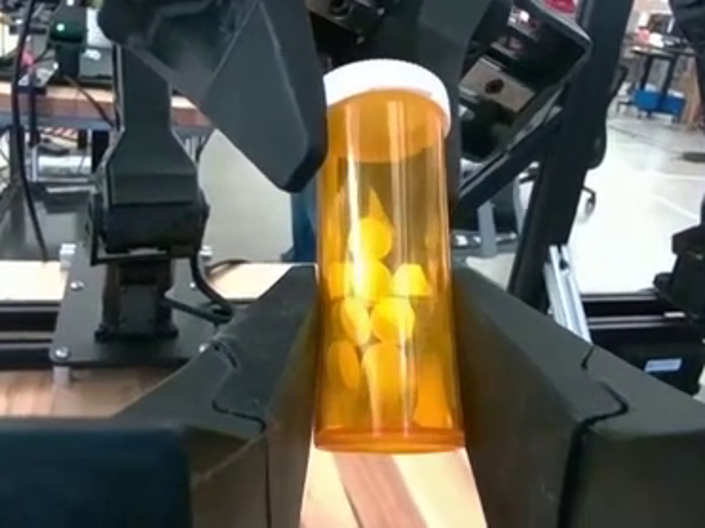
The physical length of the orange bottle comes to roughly 0.061 m.
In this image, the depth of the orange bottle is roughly 0.099 m.
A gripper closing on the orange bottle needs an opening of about 0.022 m.
